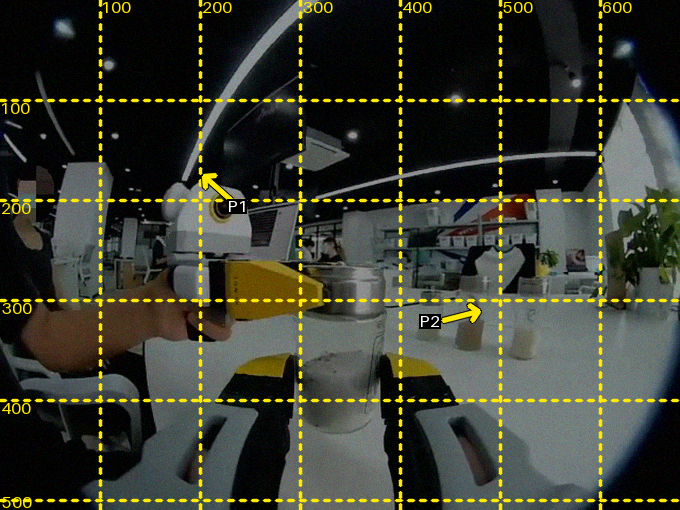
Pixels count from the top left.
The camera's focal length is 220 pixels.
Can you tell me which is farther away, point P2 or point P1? point P1
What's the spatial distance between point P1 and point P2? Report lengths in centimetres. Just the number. 561.6
